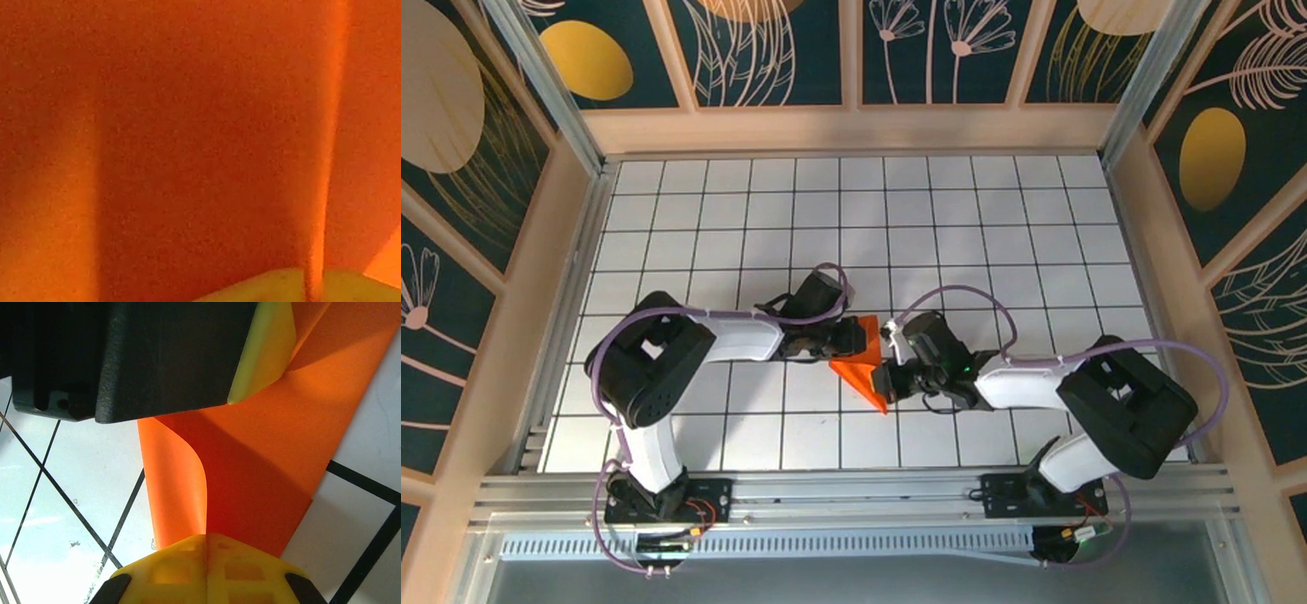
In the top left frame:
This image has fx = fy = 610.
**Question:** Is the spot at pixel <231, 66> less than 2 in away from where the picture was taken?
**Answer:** nope

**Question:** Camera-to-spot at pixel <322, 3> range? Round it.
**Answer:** 3 in or so.

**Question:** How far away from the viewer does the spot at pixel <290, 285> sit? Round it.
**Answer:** Around 3 in.

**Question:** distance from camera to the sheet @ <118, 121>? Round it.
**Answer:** 3 in from the camera.

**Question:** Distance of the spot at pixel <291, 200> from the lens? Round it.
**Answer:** Approximately 4 in.

